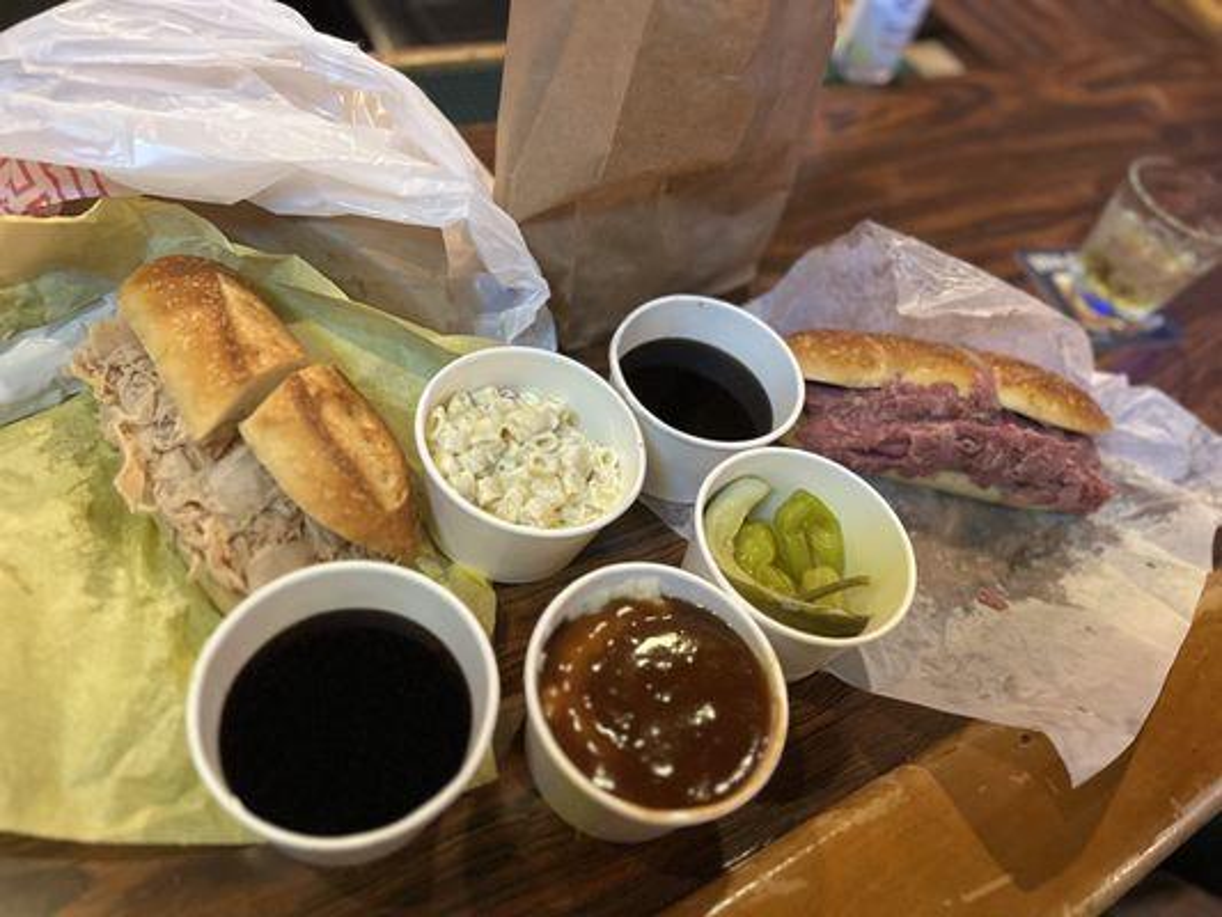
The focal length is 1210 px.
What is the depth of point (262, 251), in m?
0.508
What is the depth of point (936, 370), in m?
0.552
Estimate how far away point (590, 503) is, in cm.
46.6
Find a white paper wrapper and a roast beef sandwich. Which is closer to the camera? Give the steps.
White paper wrapper: pixel (1023, 558), depth ≈ 55.0 cm
Roast beef sandwich: pixel (239, 432), depth ≈ 45.5 cm
Compare the depths: 45.5 < 55.0
Closer to the camera: roast beef sandwich
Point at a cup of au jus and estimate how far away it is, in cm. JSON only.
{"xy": [342, 709], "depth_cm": 39.8}
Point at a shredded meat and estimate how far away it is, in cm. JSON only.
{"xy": [954, 443], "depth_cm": 53.2}
